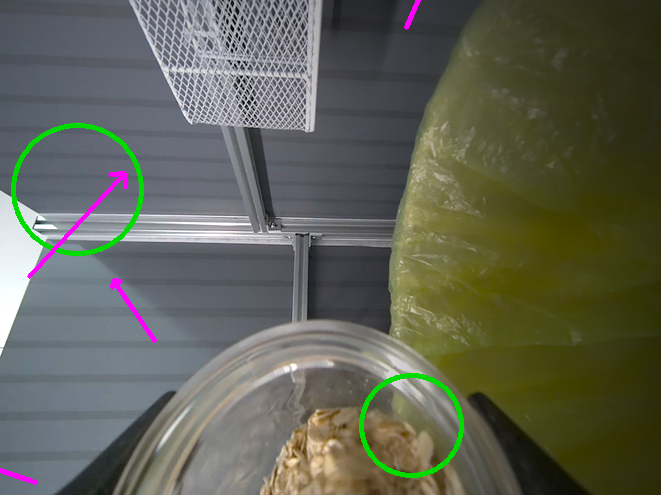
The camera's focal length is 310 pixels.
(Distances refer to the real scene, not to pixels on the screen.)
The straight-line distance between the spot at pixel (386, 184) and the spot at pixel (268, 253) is 12in.
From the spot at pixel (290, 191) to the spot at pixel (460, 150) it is 18in.
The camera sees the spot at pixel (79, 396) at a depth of 22in.
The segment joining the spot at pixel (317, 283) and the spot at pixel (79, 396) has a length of 19in.
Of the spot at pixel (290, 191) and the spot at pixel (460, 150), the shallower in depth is the spot at pixel (460, 150).
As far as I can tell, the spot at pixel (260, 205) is 23in from the camera.
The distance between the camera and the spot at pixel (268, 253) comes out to 27in.
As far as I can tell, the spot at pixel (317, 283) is 26in from the camera.
